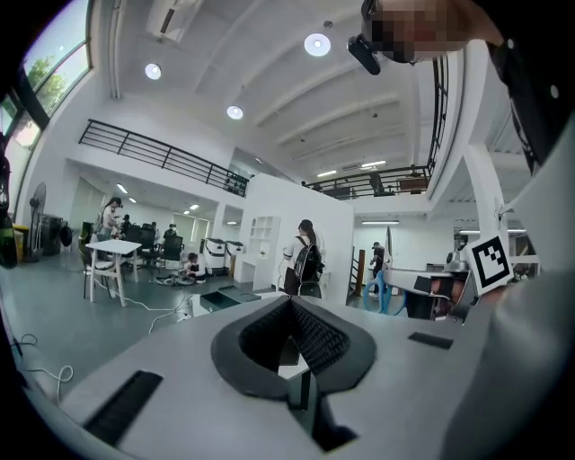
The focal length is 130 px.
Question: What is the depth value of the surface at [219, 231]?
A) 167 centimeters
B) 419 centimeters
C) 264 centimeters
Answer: B)

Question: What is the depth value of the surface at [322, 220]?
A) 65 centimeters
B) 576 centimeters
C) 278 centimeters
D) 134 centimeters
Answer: C)

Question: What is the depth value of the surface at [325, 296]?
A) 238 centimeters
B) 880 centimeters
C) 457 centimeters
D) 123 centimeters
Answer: A)

